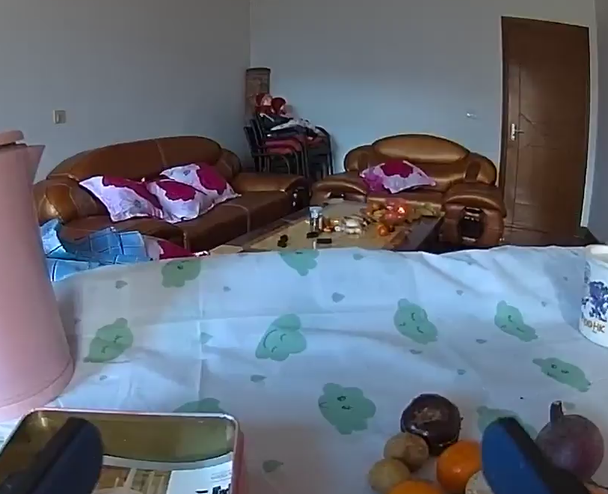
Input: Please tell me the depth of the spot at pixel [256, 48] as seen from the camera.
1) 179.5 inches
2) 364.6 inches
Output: 1
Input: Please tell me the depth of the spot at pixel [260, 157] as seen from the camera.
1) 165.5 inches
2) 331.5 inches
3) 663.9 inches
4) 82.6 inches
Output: 1
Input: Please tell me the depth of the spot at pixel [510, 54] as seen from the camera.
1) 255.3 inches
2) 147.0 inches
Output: 2
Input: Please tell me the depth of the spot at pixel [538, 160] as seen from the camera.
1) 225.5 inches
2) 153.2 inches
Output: 2
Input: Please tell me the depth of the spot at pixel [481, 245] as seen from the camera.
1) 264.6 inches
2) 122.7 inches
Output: 2
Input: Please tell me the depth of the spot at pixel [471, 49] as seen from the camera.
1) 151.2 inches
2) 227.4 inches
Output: 1
